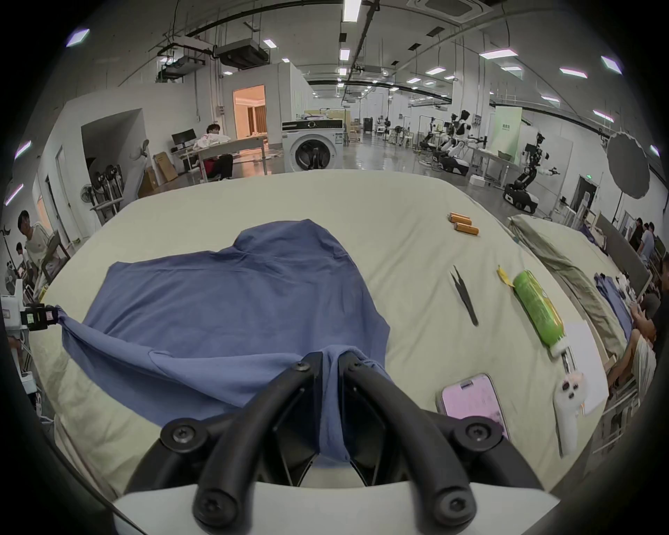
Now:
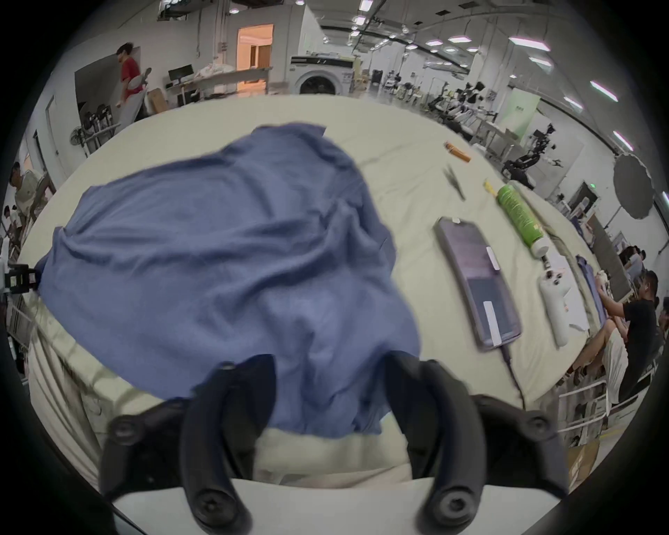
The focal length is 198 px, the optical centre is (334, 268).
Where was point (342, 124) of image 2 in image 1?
[333, 226]
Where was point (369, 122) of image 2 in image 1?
[363, 212]
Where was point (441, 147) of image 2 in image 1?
[446, 225]
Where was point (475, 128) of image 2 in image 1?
[469, 158]
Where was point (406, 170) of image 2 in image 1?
[408, 304]
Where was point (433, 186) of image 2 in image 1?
[440, 318]
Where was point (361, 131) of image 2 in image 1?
[355, 236]
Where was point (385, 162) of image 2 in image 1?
[383, 297]
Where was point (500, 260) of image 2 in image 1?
[510, 399]
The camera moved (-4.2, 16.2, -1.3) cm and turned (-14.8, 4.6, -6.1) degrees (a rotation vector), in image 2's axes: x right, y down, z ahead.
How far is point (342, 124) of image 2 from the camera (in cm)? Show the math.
In image 1: (333, 226)
Lens distortion: too large to triangulate
Depth: about 42.2 cm
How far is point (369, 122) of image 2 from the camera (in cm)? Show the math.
In image 1: (363, 212)
Lens distortion: too large to triangulate
Depth: about 47.2 cm
